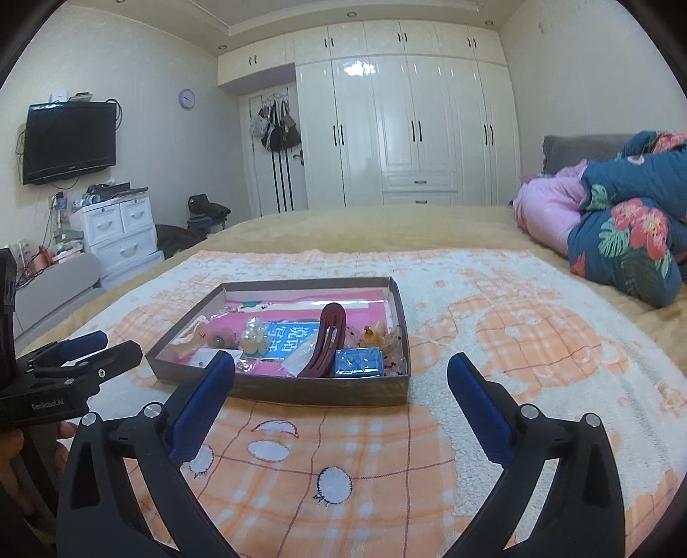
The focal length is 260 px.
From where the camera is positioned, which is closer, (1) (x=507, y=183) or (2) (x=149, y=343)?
(2) (x=149, y=343)

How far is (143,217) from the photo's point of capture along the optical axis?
1.316 m

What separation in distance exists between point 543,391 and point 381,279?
289mm

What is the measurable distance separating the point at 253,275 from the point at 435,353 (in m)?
0.430

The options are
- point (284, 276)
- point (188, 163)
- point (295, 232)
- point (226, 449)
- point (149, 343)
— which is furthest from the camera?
point (188, 163)

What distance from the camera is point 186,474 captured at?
144mm

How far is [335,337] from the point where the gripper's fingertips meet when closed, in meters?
0.152

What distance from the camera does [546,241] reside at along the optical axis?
0.620 m

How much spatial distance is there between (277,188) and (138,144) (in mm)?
1977

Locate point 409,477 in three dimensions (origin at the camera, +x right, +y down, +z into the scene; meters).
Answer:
(0.049, 0.141, 0.148)

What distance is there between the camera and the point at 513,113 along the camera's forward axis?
1.941 meters

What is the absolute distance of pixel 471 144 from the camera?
86.68 inches

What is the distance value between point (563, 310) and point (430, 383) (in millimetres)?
280

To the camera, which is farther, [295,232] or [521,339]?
[295,232]

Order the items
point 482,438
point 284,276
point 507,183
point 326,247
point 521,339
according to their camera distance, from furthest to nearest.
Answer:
point 507,183 > point 326,247 > point 284,276 > point 521,339 > point 482,438

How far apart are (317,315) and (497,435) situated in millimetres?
344

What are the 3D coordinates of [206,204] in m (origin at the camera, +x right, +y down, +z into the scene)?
(-1.294, -0.747, 2.230)

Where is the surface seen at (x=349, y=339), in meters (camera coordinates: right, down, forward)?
(0.009, 0.063, 0.284)

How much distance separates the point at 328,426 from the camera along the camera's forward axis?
0.206 m

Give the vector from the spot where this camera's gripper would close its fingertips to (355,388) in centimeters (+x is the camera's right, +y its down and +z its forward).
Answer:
(1.2, 5.7, 8.9)

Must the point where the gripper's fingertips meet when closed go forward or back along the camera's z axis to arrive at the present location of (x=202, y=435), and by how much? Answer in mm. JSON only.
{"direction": "back", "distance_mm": 60}

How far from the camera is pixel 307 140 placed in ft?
8.136

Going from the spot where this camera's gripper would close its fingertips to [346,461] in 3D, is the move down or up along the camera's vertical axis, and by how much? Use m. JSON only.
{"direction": "down", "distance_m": 0.101}

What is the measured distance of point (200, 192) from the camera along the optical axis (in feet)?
7.661

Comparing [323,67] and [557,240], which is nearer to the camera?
[557,240]

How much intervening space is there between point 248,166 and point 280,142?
58.7 centimetres

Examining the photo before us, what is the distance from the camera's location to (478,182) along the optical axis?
2.338m
